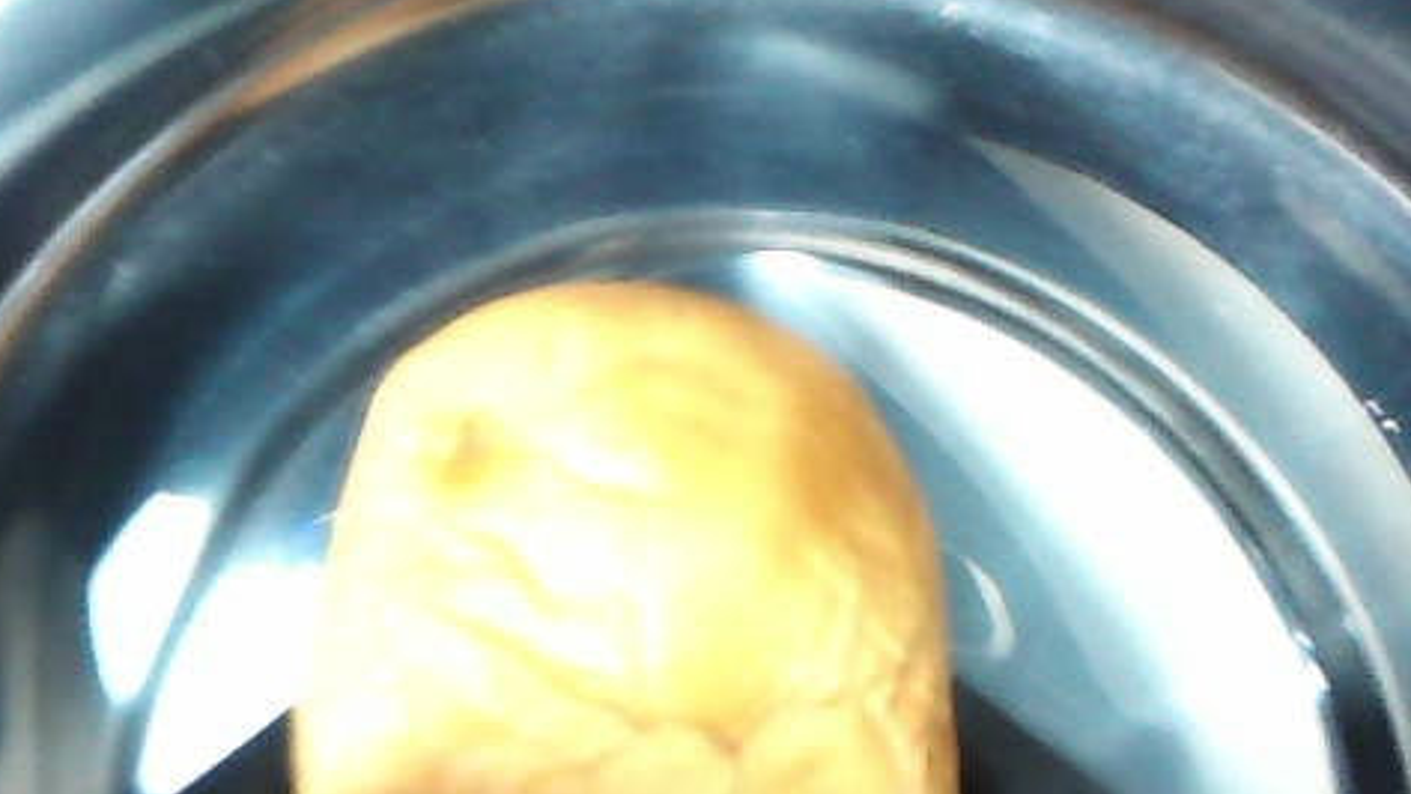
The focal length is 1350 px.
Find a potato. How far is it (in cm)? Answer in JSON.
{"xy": [630, 747], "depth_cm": 8.4}
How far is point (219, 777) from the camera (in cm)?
9.4
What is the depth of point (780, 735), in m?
0.086
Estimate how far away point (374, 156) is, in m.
0.141
